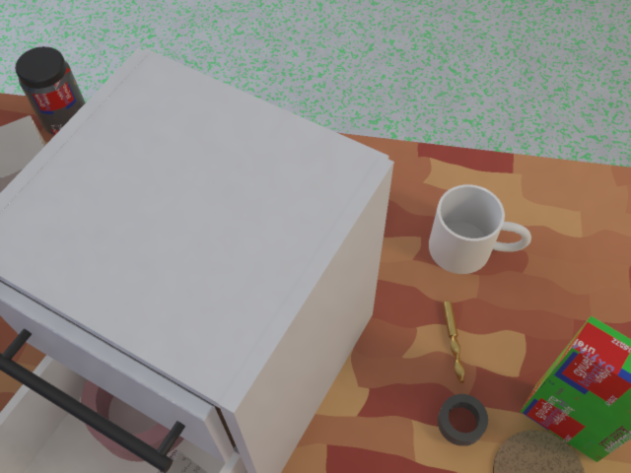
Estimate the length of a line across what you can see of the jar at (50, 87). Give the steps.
Actual span ≈ 6.3 cm
Edges: (28, 100), (73, 75)
Apparent span = √((73 - 28)² + (100 - 75)²) = 51 px
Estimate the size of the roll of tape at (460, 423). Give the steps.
Actual span ≈ 5.2 cm
Edges: (451, 442), (474, 397)
Apparent span = √((474 - 451)² + (442 - 397)²) = 51 px
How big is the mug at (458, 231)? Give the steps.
Actual span ≈ 9.6 cm
Edges: (429, 246), (503, 210)
Apparent span = √((503 - 429)² + (246 - 210)²) = 82 px
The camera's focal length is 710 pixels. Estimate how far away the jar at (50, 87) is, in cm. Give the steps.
Depth = focal length × actual span / apparent span = 710 × 6.3 / 51 = 87.7 cm
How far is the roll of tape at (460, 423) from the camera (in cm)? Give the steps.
Depth = focal length × actual span / apparent span = 710 × 5.2 / 51 = 72.4 cm
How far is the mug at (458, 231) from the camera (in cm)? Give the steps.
Depth = focal length × actual span / apparent span = 710 × 9.6 / 82 = 83.1 cm
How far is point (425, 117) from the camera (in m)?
2.08
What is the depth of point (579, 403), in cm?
65.6
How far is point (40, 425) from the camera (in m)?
0.70
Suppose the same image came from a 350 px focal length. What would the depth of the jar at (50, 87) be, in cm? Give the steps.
Depth = focal length × actual span / apparent span = 350 × 6.3 / 51 = 43.2 cm
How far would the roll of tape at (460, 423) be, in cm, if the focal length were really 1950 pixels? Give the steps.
Depth = focal length × actual span / apparent span = 1950 × 5.2 / 51 = 198.8 cm
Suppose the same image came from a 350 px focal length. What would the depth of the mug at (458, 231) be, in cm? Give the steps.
Depth = focal length × actual span / apparent span = 350 × 9.6 / 82 = 41.0 cm
